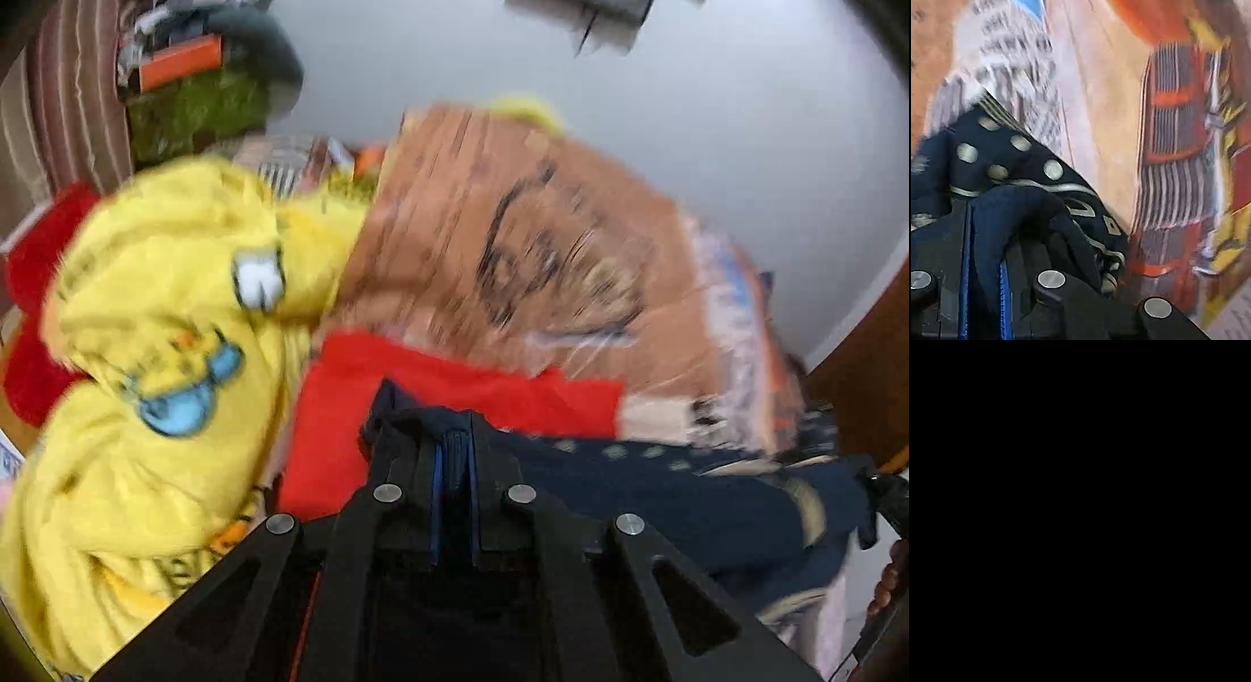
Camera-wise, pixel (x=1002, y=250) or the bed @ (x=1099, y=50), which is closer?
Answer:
pixel (x=1002, y=250)
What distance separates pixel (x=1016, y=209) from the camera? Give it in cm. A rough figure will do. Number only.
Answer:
11
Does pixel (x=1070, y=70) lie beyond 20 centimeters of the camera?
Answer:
yep
